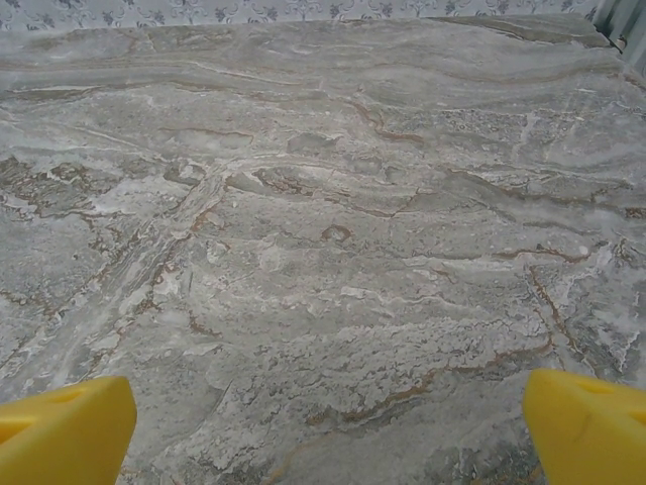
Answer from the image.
### How far is the surface at x=316, y=424 from where the picture was taken, in cm?
Roughly 14.9 cm

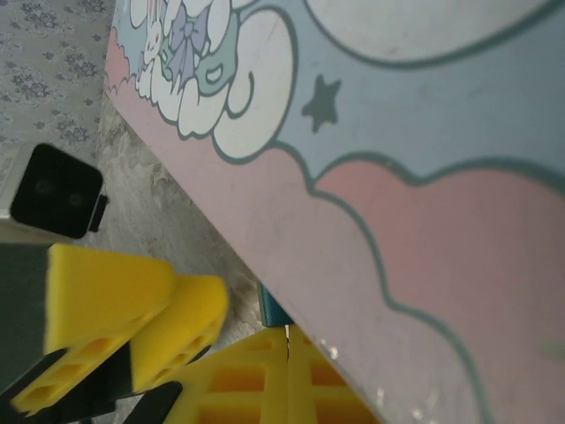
### How far is the surface at x=254, y=379 from where the picture was taken, in cm?
Roughly 7.1 cm

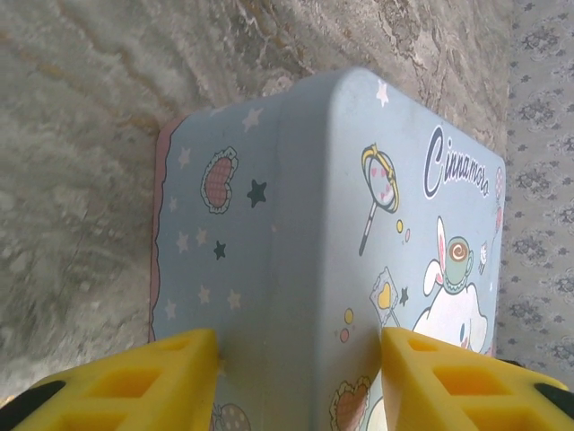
### How far is the surface at x=204, y=273 from where the picture was taken, in cm?
Roughly 9.8 cm

